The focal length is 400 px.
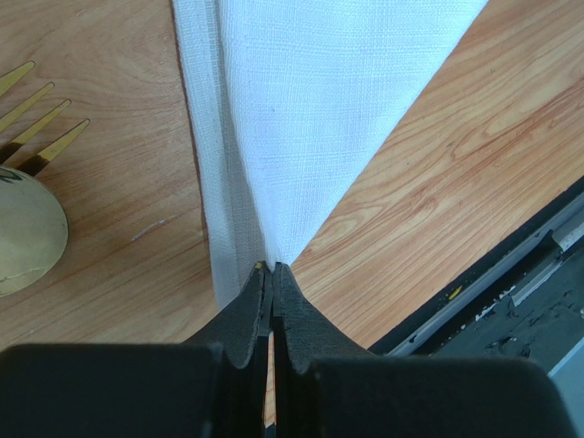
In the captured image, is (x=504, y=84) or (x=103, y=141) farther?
(x=504, y=84)

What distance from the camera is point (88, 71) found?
109 millimetres

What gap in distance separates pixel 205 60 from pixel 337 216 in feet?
0.277

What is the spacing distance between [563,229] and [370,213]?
192 millimetres

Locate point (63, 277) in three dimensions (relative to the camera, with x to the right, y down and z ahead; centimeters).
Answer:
(-7.2, 1.9, 12.1)

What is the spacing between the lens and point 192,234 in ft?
0.460

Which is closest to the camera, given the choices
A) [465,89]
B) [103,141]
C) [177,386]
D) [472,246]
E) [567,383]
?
[177,386]

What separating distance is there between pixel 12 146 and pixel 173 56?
0.053 meters

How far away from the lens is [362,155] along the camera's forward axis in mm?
165

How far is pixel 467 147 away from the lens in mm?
205

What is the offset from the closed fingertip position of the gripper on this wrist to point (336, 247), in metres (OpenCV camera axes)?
(0.027, -0.007, 0.029)

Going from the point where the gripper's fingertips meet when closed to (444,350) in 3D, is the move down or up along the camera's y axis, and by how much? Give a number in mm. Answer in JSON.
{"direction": "down", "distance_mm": 61}

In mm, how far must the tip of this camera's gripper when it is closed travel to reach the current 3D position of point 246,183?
36

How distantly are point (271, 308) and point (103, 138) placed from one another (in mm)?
72

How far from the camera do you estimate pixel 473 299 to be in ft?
0.836

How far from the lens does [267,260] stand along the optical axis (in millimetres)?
142

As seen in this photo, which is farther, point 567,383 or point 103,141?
point 567,383

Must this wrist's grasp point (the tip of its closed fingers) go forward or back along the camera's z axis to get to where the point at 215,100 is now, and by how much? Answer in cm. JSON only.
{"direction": "back", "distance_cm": 2.2}

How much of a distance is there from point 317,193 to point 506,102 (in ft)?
0.414

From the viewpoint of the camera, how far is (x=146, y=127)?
0.400ft

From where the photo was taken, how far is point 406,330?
231mm

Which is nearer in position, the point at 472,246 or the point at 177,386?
the point at 177,386

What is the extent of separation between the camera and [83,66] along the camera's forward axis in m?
0.108

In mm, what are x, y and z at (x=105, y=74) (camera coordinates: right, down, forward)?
(-54, -42, 112)

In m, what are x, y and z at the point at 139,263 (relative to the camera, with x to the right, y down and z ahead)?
(-0.053, 0.015, 0.133)

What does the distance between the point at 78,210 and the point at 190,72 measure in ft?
0.181

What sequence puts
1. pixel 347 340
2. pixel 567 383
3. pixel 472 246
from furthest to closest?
1. pixel 567 383
2. pixel 472 246
3. pixel 347 340
